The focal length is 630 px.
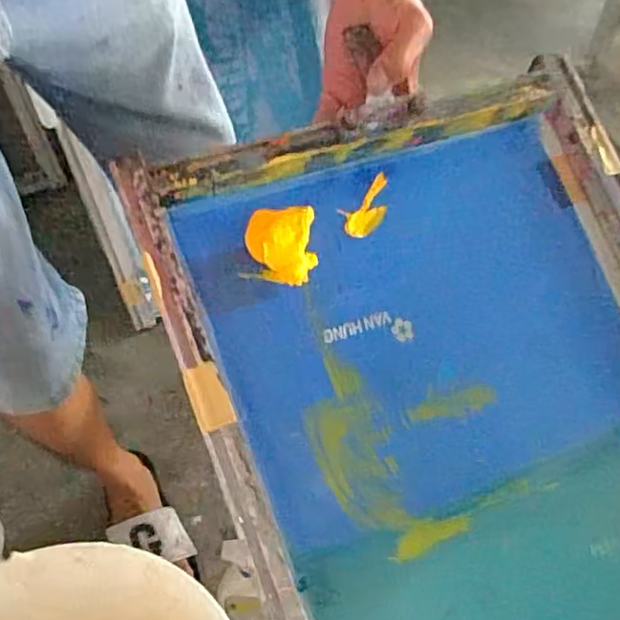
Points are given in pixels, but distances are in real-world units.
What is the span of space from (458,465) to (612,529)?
0.129 m

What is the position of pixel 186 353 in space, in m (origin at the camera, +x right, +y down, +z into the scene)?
(-0.088, 0.035, 0.453)

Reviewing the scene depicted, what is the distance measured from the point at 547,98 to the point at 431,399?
0.291 meters

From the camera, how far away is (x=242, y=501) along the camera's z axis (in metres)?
0.415

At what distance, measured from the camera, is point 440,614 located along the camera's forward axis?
42.8 cm

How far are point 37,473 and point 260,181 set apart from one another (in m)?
0.666

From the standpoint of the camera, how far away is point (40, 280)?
0.559 metres

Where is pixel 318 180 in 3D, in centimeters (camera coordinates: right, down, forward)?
(0.7, -9.9, 53.4)

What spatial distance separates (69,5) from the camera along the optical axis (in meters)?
0.564

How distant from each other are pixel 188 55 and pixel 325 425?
0.427 metres

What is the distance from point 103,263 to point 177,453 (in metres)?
0.393

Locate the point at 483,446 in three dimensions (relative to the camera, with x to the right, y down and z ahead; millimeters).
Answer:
(140, 112, 491)

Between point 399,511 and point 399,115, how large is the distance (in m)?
0.322

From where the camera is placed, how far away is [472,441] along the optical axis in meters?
0.491

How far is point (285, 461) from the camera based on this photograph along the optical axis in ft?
1.503

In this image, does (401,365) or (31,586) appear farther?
(31,586)

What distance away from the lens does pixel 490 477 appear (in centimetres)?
48.1

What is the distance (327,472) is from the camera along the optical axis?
1.497ft

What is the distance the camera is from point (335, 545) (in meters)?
0.438

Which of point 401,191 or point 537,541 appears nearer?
point 537,541

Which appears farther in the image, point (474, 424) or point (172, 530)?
point (172, 530)

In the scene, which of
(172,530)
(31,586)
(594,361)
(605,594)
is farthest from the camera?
(172,530)

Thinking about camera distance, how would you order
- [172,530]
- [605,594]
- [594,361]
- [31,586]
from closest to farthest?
[605,594], [594,361], [31,586], [172,530]
